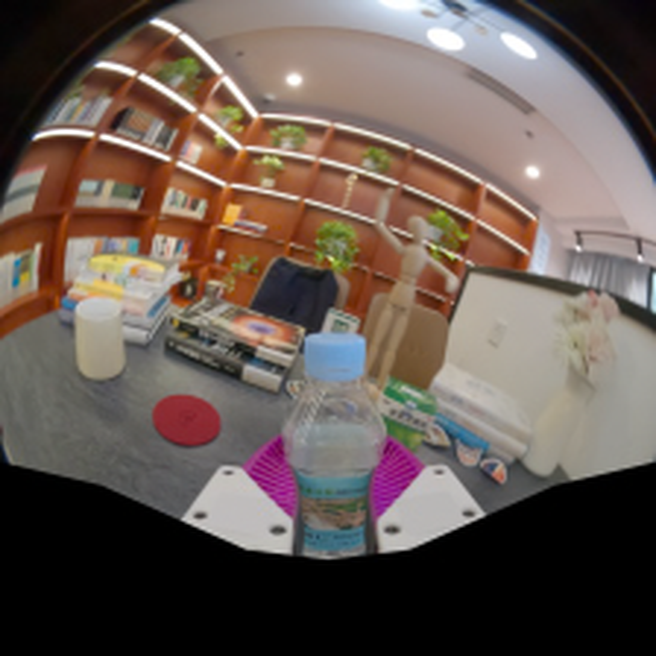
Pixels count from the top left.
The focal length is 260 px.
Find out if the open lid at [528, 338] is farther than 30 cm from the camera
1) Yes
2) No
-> 1
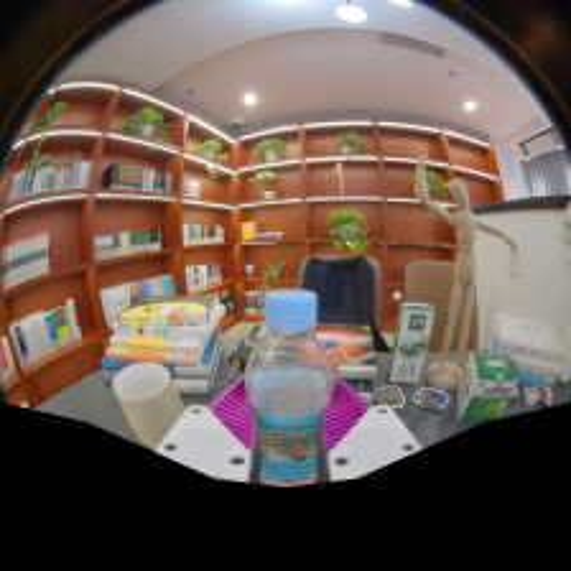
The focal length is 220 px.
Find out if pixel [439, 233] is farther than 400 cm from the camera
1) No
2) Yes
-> 1
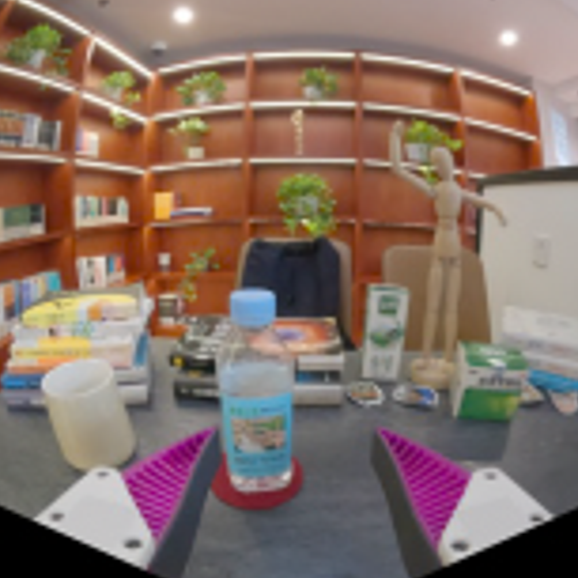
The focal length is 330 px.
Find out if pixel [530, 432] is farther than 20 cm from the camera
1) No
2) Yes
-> 2
